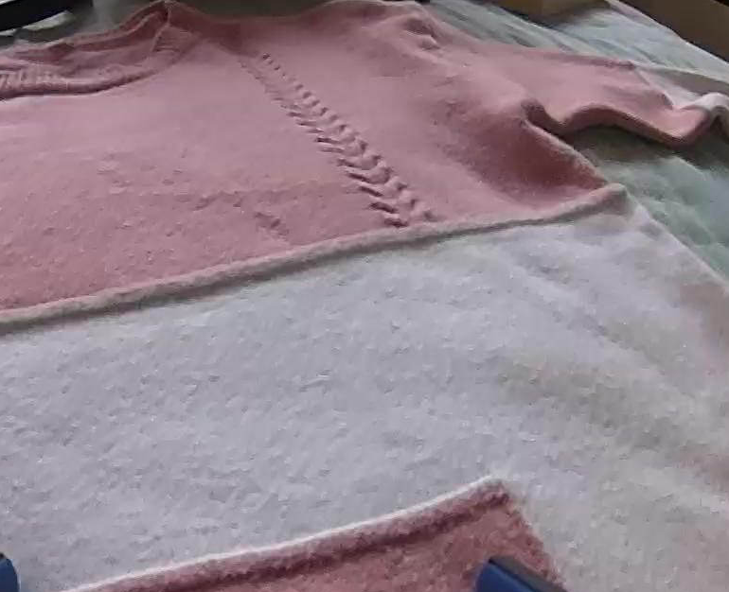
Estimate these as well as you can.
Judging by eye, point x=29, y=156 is 10.8 in from the camera.
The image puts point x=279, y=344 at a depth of 8.0 in.
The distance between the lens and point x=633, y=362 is 8.7 in.
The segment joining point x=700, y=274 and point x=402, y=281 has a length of 4.8 in.
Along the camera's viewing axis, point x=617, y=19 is 27.3 in out.
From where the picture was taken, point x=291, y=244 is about 9.5 in away.
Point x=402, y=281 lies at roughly 9.2 in from the camera.
